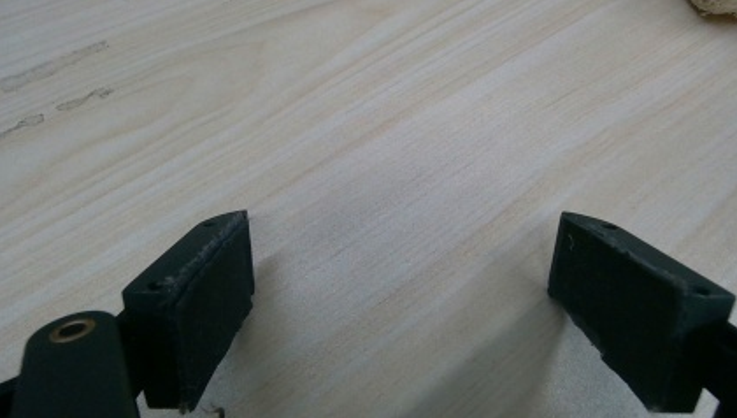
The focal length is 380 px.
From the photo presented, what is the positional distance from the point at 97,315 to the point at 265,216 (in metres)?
0.059

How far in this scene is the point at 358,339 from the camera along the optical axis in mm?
100

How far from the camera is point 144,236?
4.45 inches

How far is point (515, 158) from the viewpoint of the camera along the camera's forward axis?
0.126 metres

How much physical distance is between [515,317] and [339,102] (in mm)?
91

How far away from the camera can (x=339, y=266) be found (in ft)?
0.357

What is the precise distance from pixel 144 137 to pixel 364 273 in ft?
0.295

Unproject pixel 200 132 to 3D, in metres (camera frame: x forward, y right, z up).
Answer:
(0.131, -0.058, 0.026)

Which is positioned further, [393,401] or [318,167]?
[318,167]

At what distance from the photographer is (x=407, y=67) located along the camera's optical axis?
147mm

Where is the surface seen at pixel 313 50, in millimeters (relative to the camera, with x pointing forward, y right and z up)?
(151, -22, 63)

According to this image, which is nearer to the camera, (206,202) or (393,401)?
(393,401)

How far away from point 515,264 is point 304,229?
0.062 meters

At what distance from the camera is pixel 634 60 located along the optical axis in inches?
5.87

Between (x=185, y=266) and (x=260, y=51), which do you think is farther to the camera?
(x=260, y=51)

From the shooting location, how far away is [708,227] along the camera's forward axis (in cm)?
11.5

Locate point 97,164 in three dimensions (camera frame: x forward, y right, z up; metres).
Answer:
(0.125, -0.090, 0.015)

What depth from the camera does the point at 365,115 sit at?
135 mm

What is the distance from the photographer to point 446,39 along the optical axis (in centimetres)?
15.4

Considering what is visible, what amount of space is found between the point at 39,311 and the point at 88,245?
0.021 metres

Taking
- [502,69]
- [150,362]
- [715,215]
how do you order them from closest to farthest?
[150,362]
[715,215]
[502,69]

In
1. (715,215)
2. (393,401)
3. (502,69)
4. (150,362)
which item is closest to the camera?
(150,362)

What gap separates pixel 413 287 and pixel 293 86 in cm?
8.6
